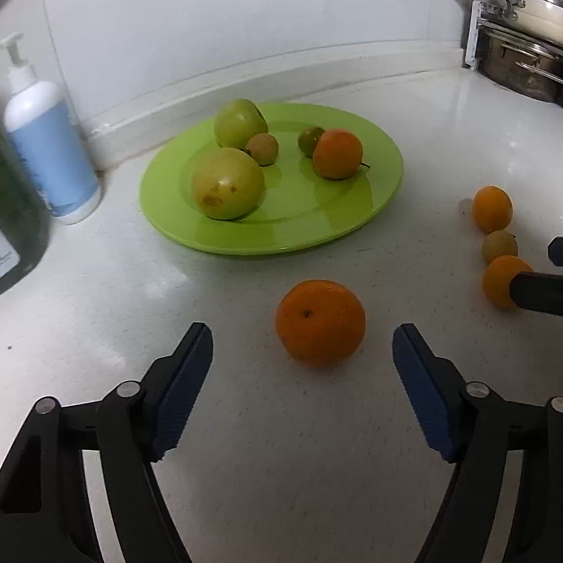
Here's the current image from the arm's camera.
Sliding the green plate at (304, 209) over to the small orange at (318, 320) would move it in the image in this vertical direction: down.
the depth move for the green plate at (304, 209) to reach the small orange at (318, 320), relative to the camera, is closer
